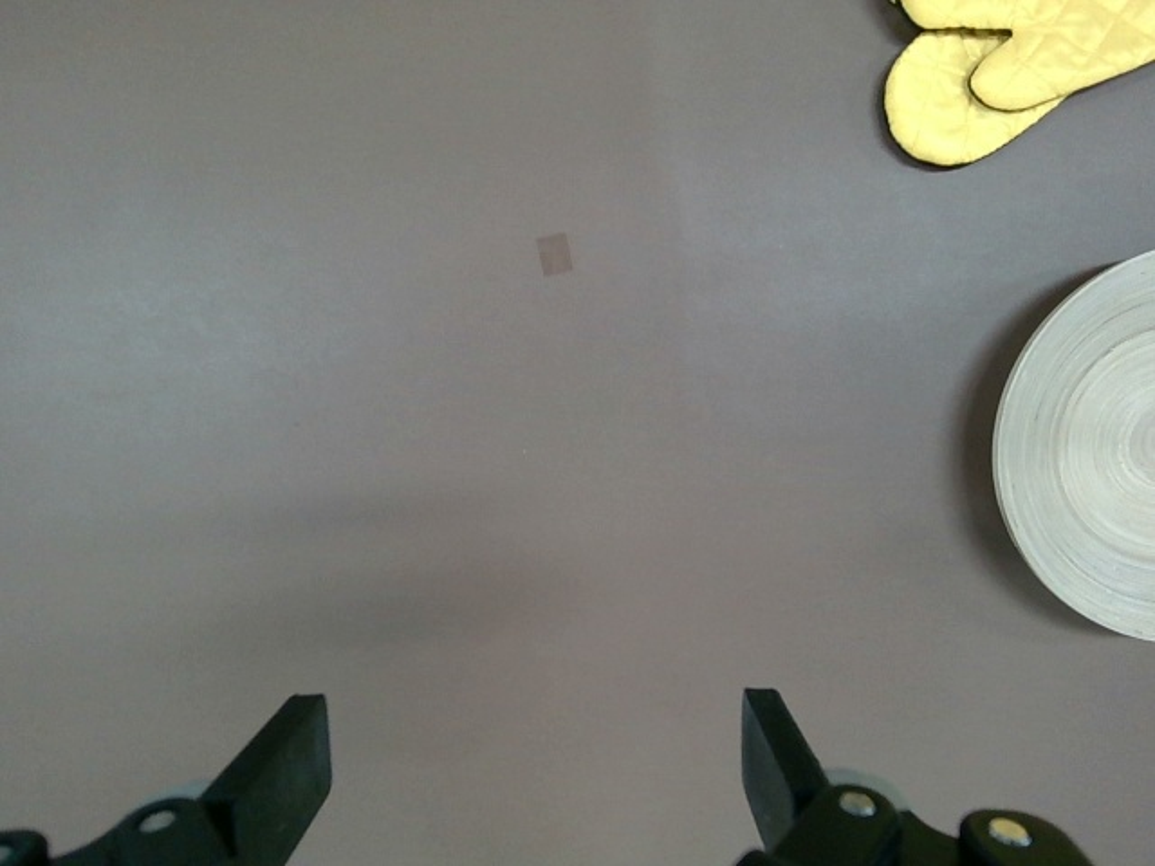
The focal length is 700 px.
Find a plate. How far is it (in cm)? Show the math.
Location: (1076, 410)
Opposite edges: (1073, 294), (1073, 607)
Apparent size = 607 - 294 = 313 px
Real size ≈ 23.5 cm
Distance from the camera = focal length × real size / apparent size = 700 × 23.5 / 313 = 52.6 cm
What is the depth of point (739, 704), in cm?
58.0
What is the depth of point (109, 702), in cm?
60.6
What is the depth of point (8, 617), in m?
0.60
